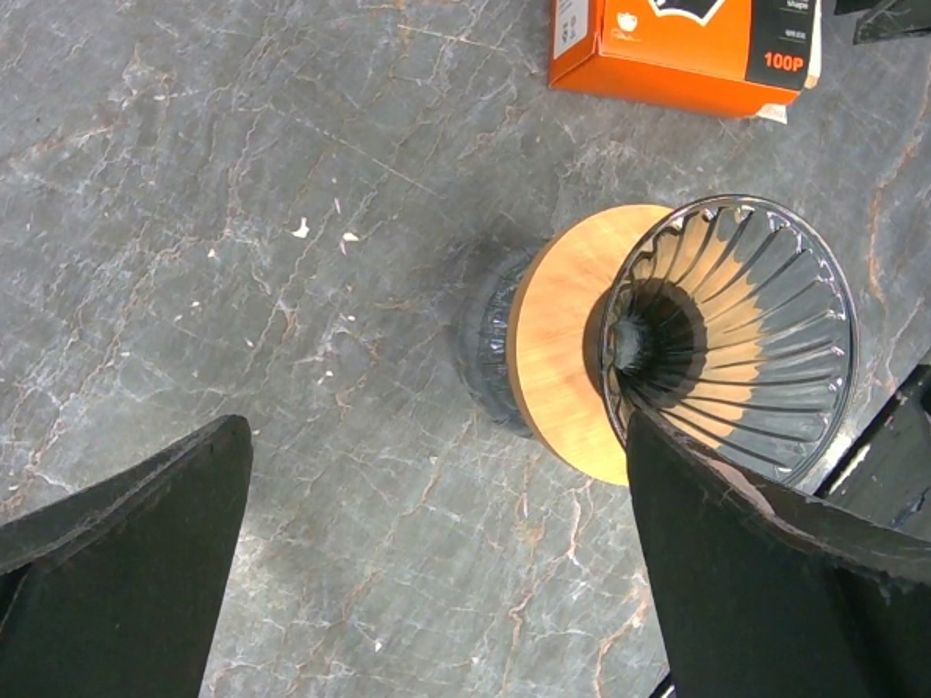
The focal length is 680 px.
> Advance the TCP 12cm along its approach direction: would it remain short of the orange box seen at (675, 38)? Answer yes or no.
yes
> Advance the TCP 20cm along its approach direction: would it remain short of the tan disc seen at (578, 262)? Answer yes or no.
no
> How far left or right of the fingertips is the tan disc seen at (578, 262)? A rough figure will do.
right by 2in
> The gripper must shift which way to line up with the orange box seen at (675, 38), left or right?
right
